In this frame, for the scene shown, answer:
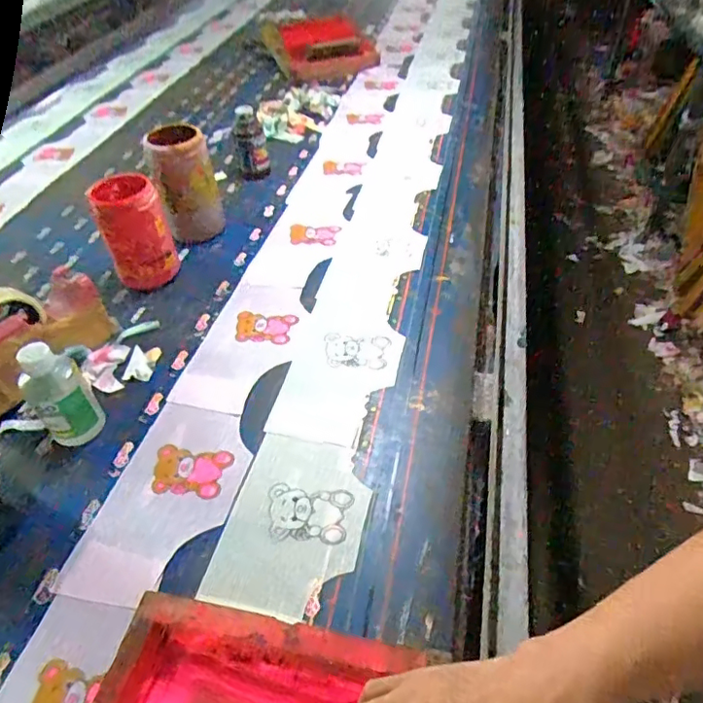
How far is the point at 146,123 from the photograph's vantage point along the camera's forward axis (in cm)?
129.3

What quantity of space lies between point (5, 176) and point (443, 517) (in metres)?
1.12

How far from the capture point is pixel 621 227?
241.8cm

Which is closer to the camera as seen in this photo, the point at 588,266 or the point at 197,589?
the point at 197,589

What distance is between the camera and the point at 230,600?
513mm

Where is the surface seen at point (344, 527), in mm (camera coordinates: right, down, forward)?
(-7, 177, 558)

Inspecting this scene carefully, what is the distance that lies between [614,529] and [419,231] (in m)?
1.12

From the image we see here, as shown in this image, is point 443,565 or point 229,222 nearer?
point 443,565

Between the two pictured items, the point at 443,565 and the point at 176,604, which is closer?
the point at 176,604

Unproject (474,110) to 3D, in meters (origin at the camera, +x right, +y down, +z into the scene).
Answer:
(0.275, -0.537, 1.246)

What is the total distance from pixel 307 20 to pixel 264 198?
3.300 feet

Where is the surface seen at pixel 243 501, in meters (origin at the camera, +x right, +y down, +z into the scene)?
(-0.113, 0.157, 0.583)

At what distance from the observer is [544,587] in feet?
5.10

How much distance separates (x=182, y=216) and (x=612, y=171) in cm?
200.1

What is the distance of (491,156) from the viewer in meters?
1.11

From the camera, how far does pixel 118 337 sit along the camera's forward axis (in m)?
0.76

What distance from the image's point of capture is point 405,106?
1248 millimetres

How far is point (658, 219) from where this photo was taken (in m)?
2.33

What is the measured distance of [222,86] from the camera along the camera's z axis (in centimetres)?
137.1

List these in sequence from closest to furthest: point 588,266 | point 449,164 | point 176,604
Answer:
point 176,604 → point 449,164 → point 588,266

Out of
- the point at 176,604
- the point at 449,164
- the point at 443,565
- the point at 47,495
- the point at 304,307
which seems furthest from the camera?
the point at 449,164

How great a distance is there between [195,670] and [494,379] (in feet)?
1.48

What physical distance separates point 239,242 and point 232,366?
274 millimetres
